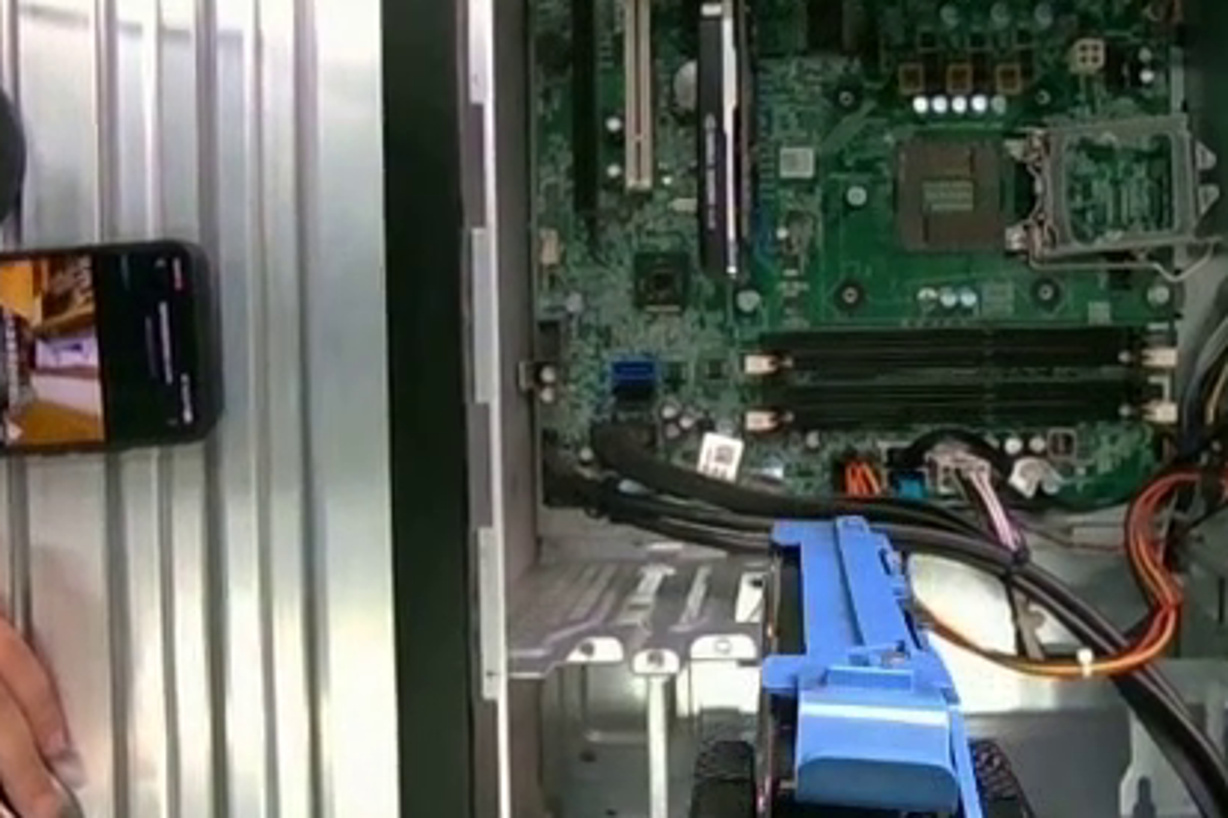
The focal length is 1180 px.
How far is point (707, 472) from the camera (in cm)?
38.0
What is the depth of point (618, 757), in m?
0.464
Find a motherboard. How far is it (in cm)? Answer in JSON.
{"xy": [867, 182], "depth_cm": 44.8}
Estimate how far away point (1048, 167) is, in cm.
44.2
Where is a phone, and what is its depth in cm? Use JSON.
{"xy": [31, 351], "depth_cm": 45.3}
